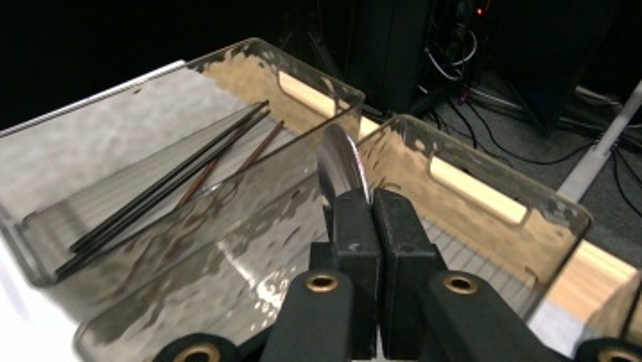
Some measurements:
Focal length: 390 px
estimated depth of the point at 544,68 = 131cm
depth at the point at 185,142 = 40cm
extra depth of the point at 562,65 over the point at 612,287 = 93cm
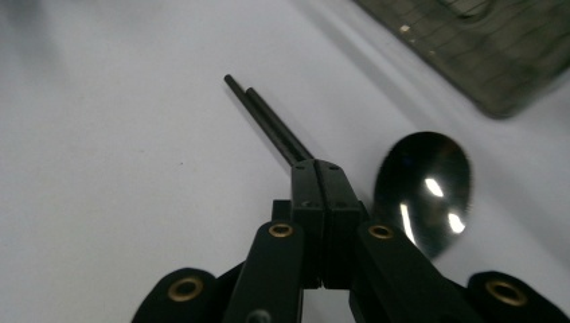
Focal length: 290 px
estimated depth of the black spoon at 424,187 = 11cm
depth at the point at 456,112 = 14cm
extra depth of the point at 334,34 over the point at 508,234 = 5cm
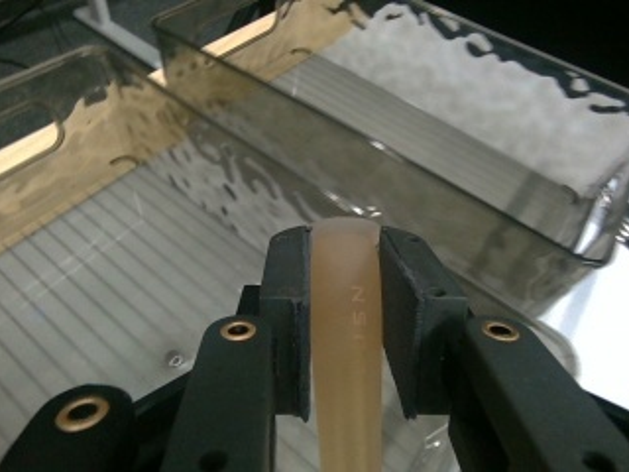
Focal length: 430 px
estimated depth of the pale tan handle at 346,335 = 8cm
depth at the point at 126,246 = 23cm
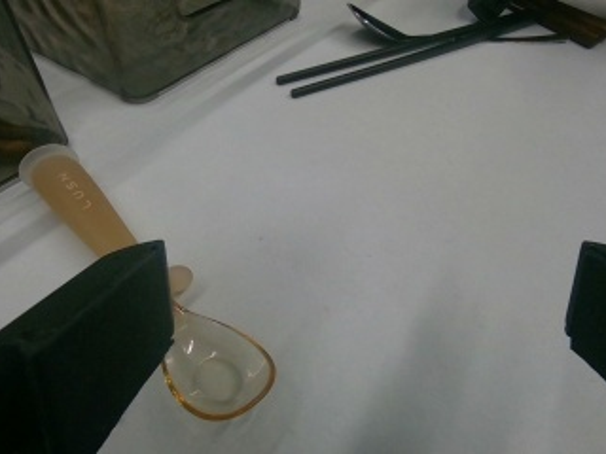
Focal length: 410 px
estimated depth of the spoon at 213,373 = 13cm
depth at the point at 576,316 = 8cm
